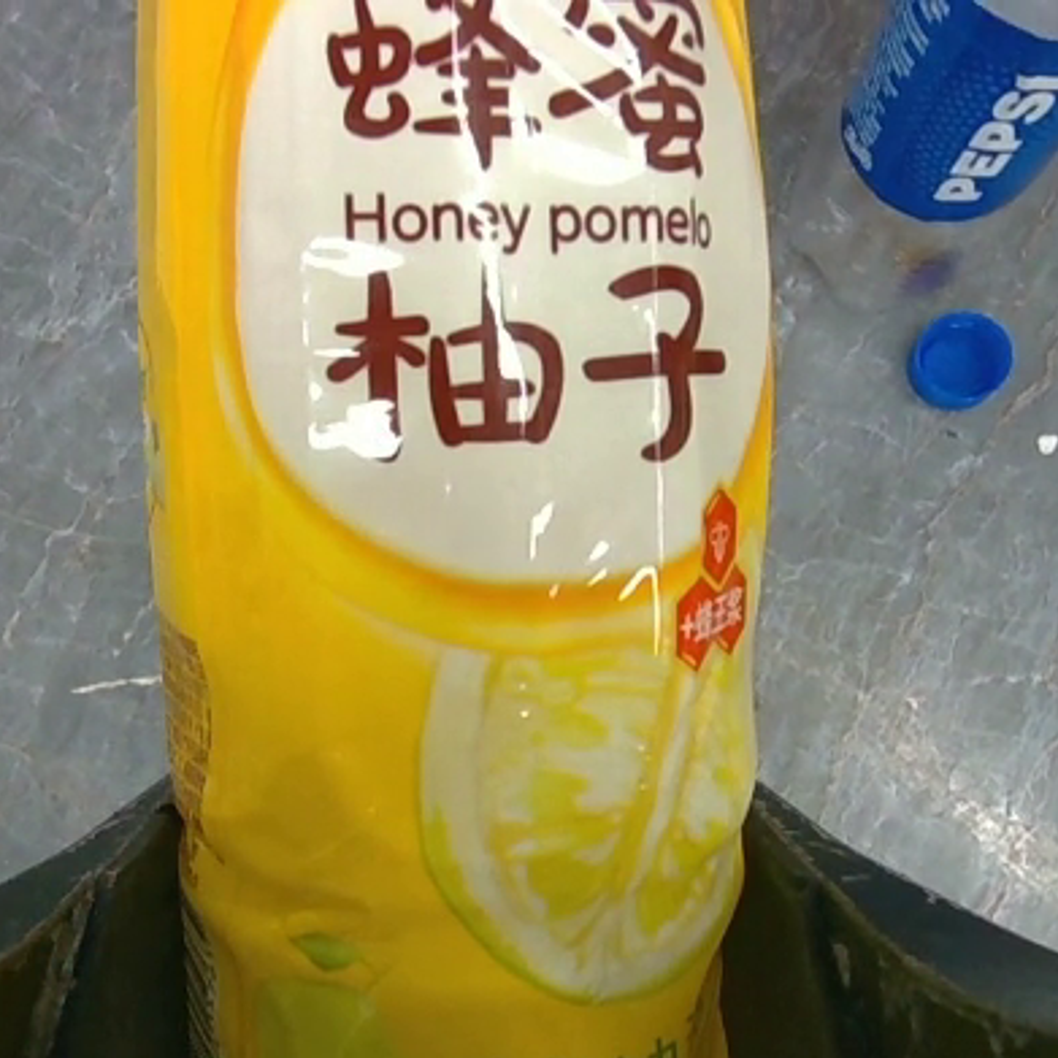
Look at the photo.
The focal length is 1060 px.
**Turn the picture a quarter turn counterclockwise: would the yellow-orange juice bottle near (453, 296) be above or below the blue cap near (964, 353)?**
Below

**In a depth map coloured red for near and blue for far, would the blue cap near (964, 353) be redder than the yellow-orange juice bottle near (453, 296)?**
No

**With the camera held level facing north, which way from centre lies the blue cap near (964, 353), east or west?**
East

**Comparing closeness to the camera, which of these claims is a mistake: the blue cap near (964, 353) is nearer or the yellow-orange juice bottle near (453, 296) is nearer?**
The blue cap is nearer

